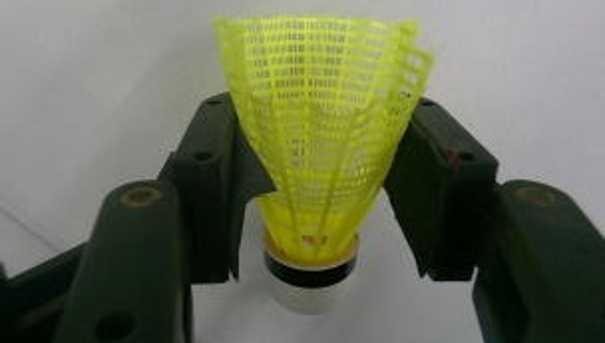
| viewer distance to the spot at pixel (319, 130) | 9 cm |
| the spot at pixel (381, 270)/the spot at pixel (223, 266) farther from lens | the spot at pixel (381, 270) |
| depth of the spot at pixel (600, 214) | 15 cm |
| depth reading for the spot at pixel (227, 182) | 9 cm |
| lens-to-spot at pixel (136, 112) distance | 13 cm |
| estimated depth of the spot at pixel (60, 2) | 12 cm |
